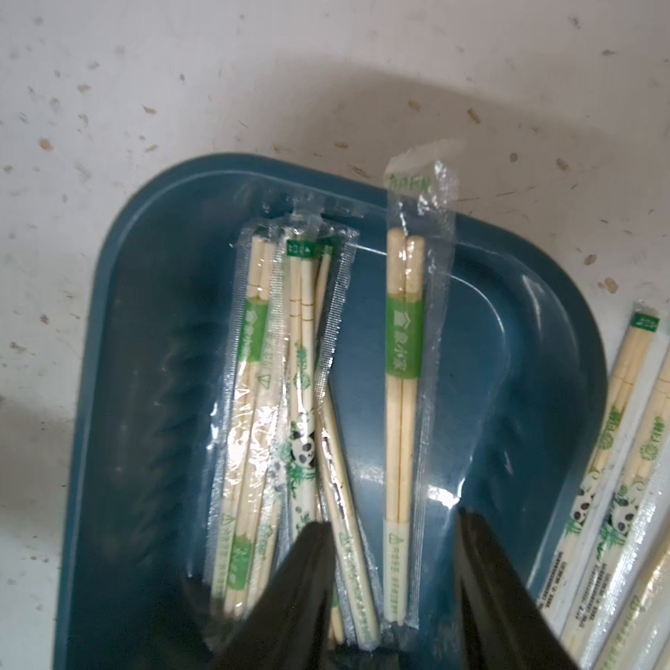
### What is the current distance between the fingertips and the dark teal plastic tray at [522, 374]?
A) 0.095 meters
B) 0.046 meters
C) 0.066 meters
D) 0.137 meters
A

